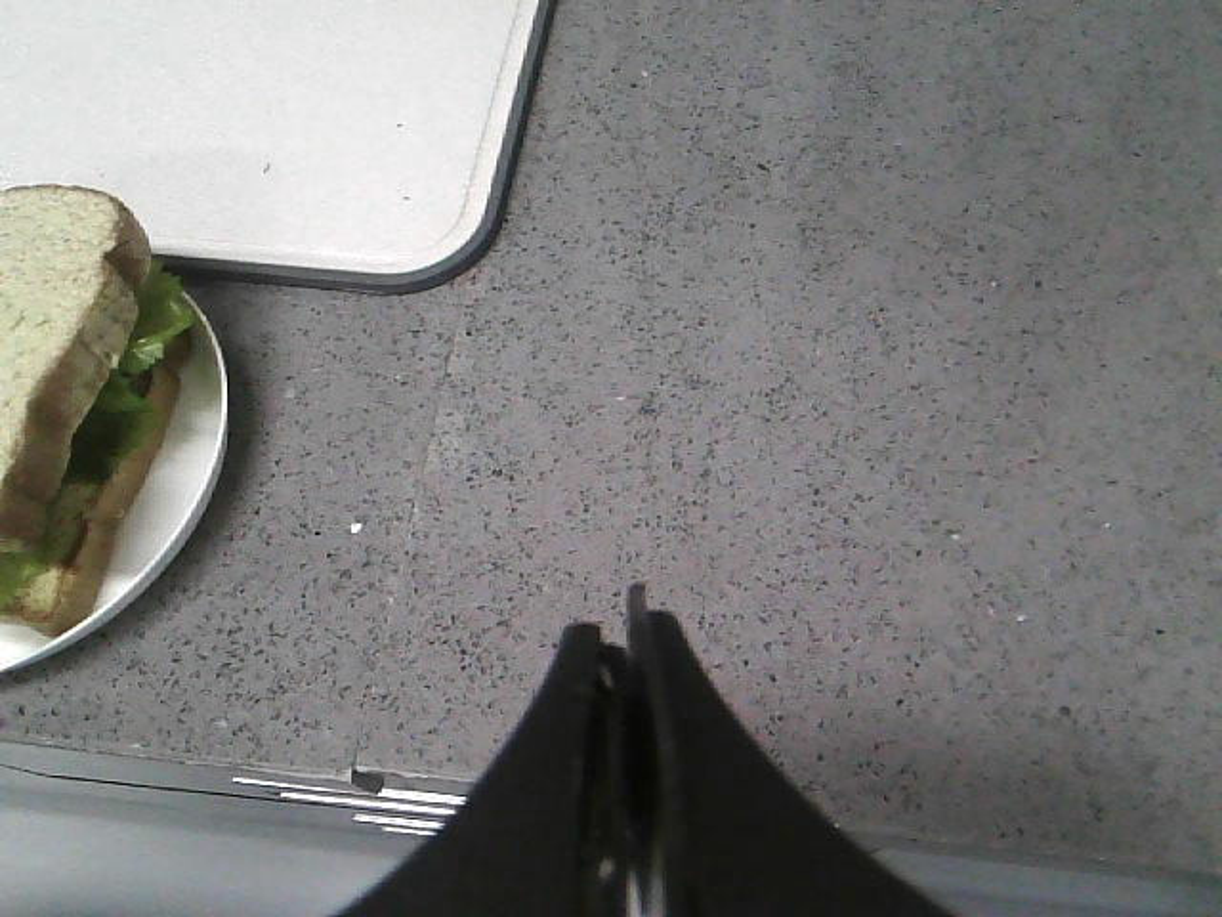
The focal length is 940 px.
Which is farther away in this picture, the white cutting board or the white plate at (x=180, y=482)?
the white cutting board
